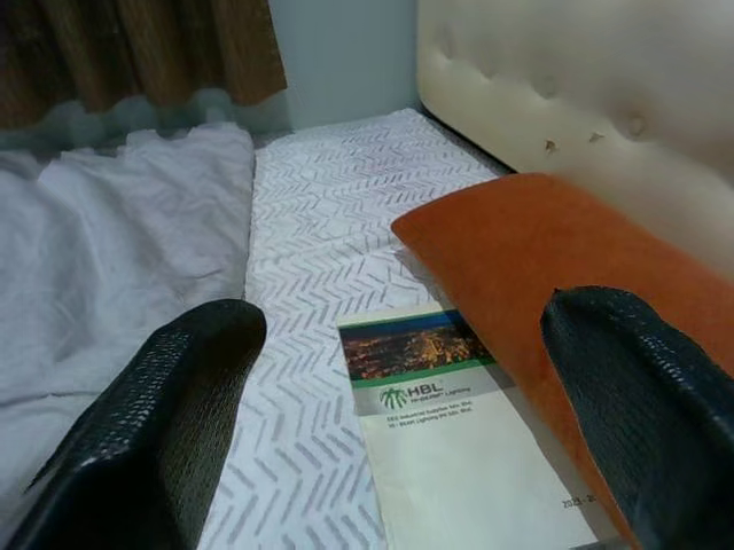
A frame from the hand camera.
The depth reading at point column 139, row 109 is 95.1 centimetres.
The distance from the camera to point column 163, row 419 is 6.1 centimetres.
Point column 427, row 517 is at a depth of 37.2 centimetres.
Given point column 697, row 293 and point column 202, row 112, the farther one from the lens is point column 202, row 112.
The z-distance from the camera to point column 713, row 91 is 41.5 centimetres.
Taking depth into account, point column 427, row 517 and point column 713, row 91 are 44.9 centimetres apart.
